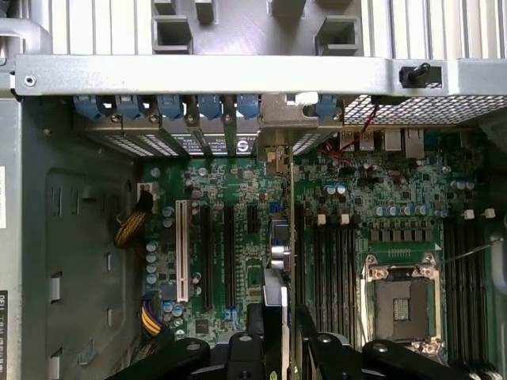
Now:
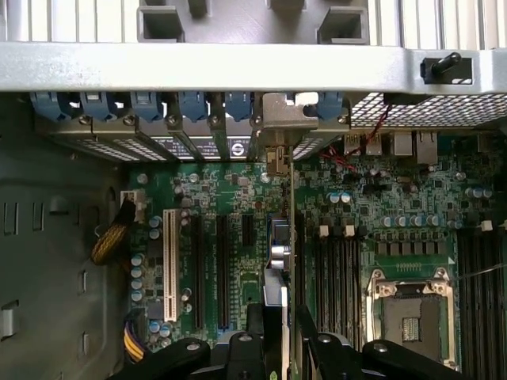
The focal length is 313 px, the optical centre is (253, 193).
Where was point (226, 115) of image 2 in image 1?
[237, 113]
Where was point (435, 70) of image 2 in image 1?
[411, 76]
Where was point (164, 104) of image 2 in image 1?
[184, 104]
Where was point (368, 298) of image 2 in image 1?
[362, 280]
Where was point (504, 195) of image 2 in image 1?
[485, 187]
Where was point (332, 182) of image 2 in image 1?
[329, 175]
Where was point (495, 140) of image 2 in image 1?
[478, 137]
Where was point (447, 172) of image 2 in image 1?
[434, 166]
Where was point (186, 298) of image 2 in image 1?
[197, 280]
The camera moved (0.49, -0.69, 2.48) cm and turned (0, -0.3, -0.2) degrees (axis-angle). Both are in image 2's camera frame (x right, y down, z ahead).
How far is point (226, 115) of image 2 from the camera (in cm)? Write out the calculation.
Match in image 1: (237, 113)
Lens distortion: small
Corrected for the turn = (237, 113) rotated by (0, 0.3, 0.2) degrees = (239, 113)
Parallax in x = 239 - 226 = 13 px
Pixels from centre = 239 - 253 = -14 px
Depth = (focal length × move right - pixels from centre × move ahead) / parallax = (313 × 0.49 - (-14) × 2.48) / 13 = (153.37 - (-34.72)) / 13 = 188.09 / 13 = 14.5 cm
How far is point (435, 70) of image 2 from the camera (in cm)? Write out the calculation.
Match in image 1: (411, 76)
Lens distortion: small
Corrected for the turn = (411, 76) rotated by (0, 0.3, 0.2) degrees = (413, 76)
Parallax in x = 413 - 435 = -22 px
Pixels from centre = 413 - 253 = 160 px
Depth = (focal length × move right - pixels from centre × move ahead) / parallax = (313 × 0.49 - 160 × 2.48) / (-22) = (153.37 - 396.8) / (-22) = -243.43 / (-22) = 11.1 cm
